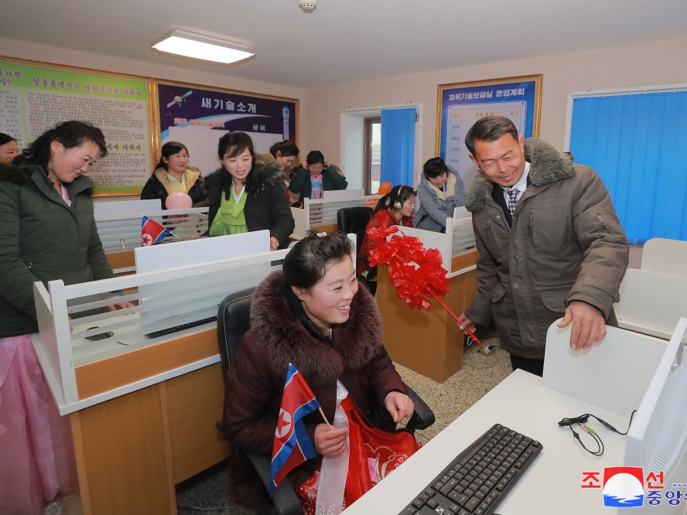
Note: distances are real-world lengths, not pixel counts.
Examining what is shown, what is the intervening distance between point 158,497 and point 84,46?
4.25 metres

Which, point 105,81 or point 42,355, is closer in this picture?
point 42,355

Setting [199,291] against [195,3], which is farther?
[195,3]

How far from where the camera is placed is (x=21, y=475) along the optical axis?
1.74 meters

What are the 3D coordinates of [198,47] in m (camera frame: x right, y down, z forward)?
(-1.29, -1.87, 3.88)

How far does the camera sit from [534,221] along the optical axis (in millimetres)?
1543

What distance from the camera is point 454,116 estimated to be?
16.5 feet

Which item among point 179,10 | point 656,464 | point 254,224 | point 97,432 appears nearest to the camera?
point 656,464

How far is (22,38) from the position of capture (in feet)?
12.8

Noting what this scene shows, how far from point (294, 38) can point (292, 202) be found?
1.96m

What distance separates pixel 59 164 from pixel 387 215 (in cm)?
241

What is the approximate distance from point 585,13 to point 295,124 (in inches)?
164

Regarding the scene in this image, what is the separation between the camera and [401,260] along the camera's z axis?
2.10 m

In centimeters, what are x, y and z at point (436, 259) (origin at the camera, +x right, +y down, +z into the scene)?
(42, 1, 199)

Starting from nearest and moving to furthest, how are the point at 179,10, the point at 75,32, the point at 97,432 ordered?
the point at 97,432, the point at 179,10, the point at 75,32

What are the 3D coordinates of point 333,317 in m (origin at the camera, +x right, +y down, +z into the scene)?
(-0.03, 0.19, 1.39)

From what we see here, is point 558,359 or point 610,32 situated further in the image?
point 610,32

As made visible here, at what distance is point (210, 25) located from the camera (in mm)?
3399

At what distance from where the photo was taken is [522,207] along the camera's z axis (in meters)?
1.57

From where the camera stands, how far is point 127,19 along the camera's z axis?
3.30m

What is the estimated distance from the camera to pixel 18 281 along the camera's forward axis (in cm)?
151

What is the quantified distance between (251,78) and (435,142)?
8.22ft

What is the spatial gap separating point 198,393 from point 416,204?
14.4 ft
